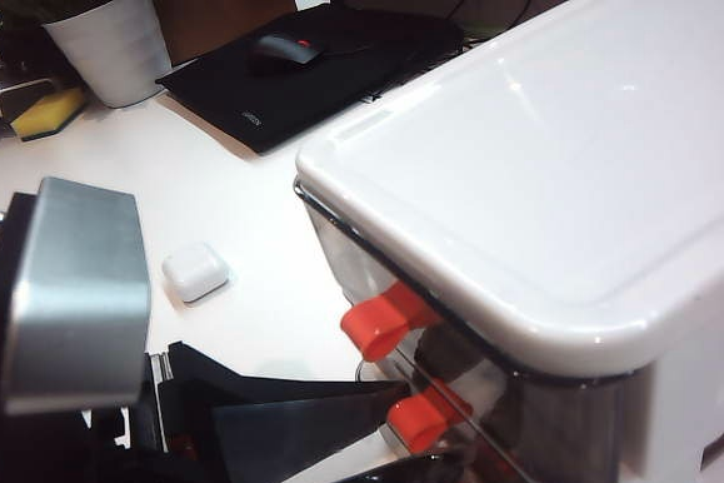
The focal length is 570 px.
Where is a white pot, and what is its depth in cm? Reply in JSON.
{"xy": [114, 43], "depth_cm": 79.7}
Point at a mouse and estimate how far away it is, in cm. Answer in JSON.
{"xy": [278, 53], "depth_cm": 68.2}
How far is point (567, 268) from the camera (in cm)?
11.2
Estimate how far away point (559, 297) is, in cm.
10.6
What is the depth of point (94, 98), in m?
0.936
